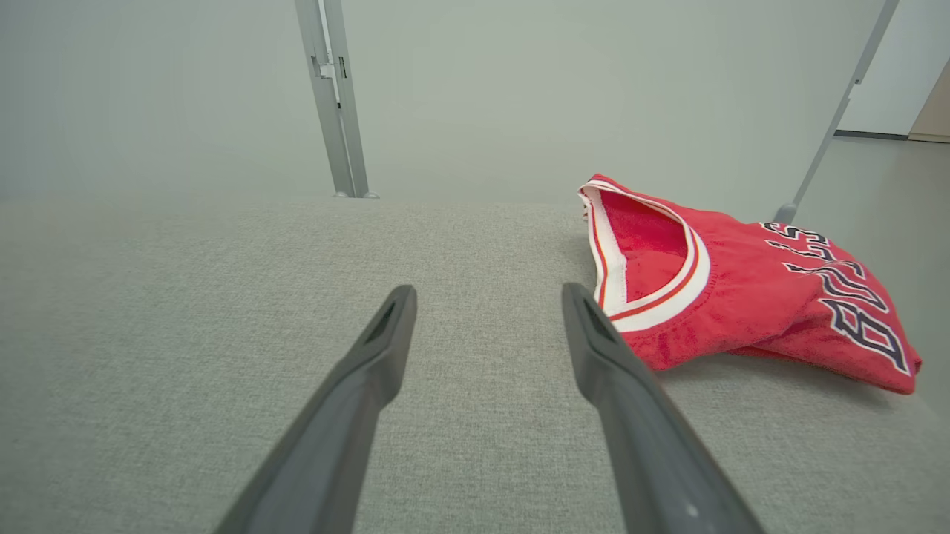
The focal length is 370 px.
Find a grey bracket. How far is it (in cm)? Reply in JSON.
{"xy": [335, 90], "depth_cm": 69.4}
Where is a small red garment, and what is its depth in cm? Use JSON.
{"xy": [717, 284], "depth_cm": 23.2}
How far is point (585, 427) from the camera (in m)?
0.202
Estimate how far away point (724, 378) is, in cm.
23.1
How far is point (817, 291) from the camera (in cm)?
22.2
